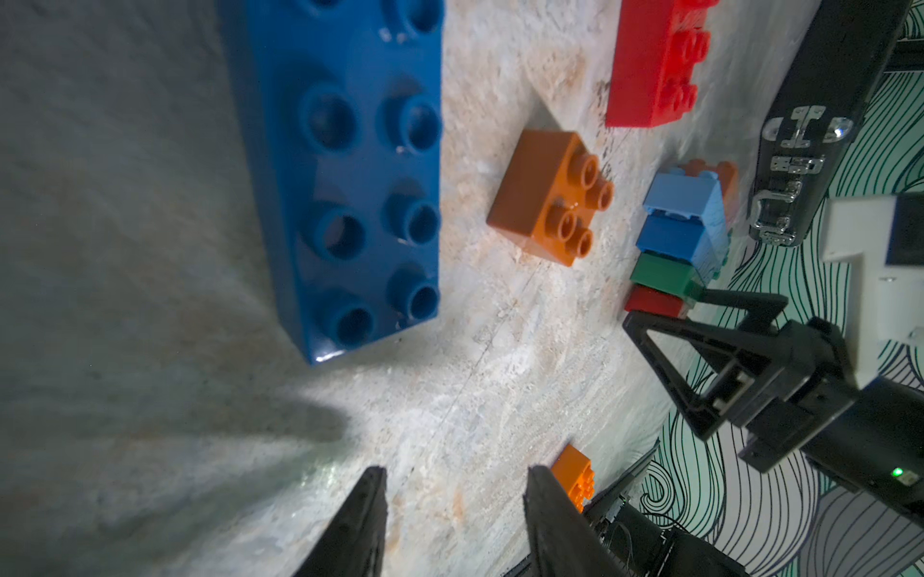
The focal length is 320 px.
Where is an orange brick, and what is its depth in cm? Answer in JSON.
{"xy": [553, 193], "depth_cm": 9.8}
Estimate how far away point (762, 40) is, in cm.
25.0
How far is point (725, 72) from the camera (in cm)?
22.1
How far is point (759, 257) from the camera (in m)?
0.631
